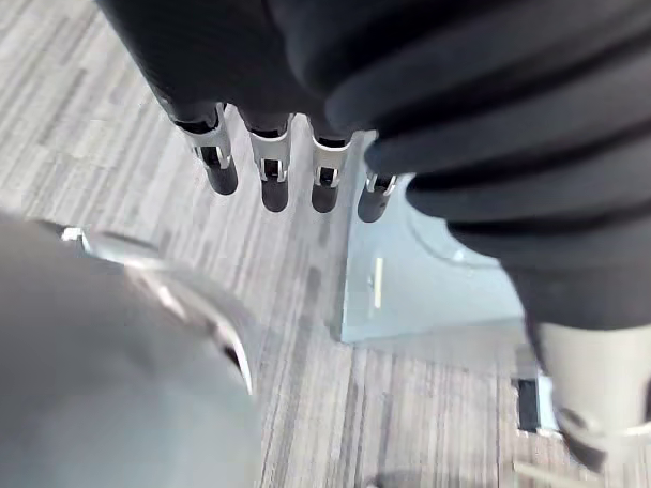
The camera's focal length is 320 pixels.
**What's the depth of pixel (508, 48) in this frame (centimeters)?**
about 4.0 centimetres

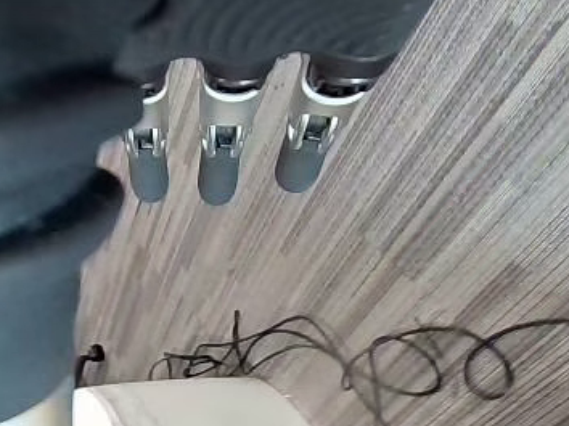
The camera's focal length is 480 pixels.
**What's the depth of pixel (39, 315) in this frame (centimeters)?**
about 6.2 centimetres

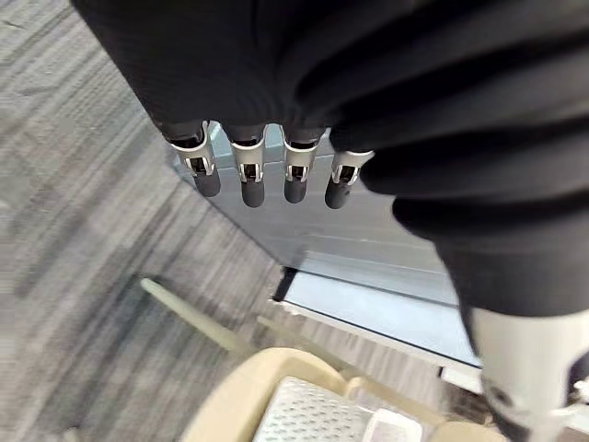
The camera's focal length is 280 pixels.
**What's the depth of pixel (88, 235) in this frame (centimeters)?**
about 57.0 centimetres

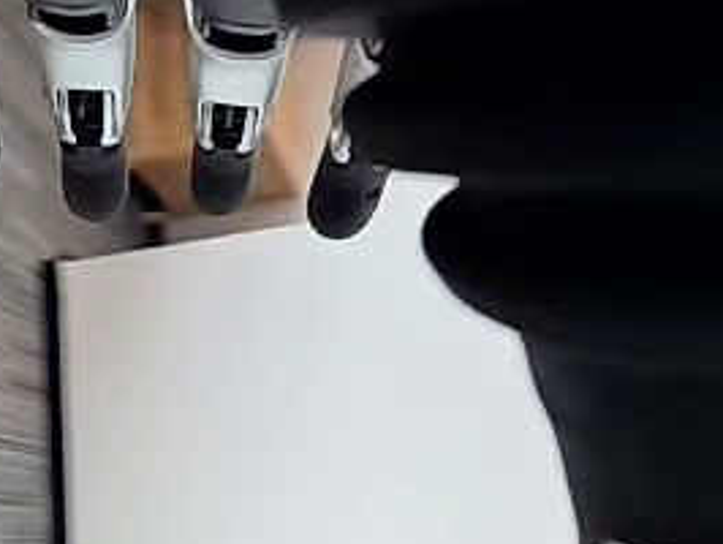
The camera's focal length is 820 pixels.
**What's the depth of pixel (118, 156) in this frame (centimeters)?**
about 17.8 centimetres

